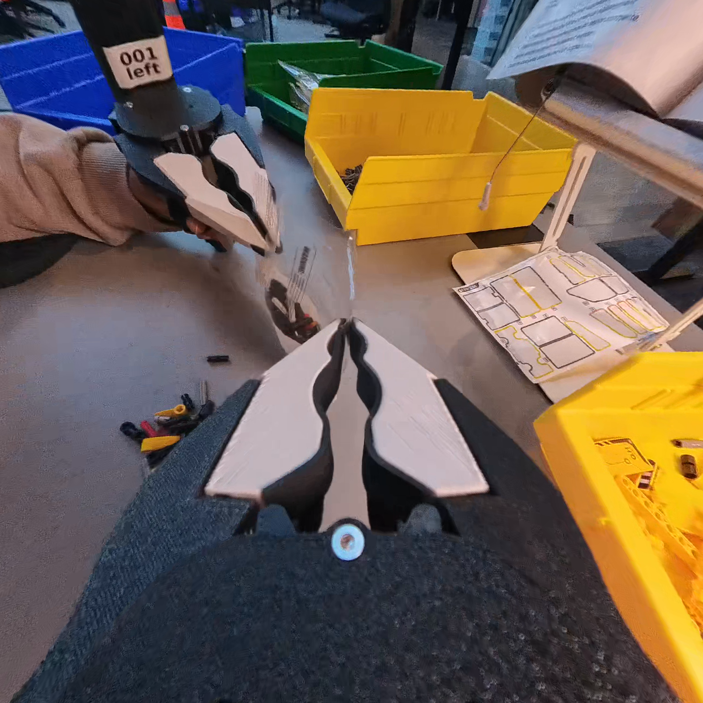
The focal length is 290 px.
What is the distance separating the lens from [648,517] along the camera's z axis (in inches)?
7.41

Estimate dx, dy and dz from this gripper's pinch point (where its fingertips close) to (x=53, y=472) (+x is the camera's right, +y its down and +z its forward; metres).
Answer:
(-0.188, 0.091, 0.034)

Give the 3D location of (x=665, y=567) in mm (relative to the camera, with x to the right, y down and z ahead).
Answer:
(192, 132, 180)

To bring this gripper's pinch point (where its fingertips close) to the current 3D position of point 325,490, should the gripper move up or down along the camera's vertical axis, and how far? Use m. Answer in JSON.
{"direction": "down", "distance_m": 0.051}

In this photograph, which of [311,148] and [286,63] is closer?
[311,148]

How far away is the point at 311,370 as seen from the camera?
99 millimetres

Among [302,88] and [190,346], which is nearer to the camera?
[190,346]

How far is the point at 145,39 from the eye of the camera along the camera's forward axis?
0.190 meters

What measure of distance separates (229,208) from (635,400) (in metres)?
0.286

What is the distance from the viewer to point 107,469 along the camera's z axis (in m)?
0.191

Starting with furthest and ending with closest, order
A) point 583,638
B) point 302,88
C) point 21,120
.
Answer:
point 302,88
point 21,120
point 583,638

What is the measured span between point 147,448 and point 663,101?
1.242 feet

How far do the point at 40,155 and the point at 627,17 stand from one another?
427 millimetres

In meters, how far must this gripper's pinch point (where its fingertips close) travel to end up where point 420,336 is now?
0.146

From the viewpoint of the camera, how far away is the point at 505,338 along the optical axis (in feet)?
0.932

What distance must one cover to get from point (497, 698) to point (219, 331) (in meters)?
0.272

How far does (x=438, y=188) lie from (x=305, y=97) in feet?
1.210

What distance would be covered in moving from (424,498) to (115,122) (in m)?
0.304

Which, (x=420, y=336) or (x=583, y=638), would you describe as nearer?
(x=583, y=638)

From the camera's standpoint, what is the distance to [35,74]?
390 millimetres

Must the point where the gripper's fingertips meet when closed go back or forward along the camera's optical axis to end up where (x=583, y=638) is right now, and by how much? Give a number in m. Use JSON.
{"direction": "back", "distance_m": 0.111}

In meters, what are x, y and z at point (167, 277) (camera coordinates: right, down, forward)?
(-0.187, -0.075, 0.300)

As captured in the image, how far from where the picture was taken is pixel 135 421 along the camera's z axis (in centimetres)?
21.0

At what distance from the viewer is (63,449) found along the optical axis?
0.196m

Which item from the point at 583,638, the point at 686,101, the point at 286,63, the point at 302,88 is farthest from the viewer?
the point at 286,63

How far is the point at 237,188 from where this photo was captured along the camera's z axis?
0.684 ft

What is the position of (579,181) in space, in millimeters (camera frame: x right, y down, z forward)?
(210, -157, 272)
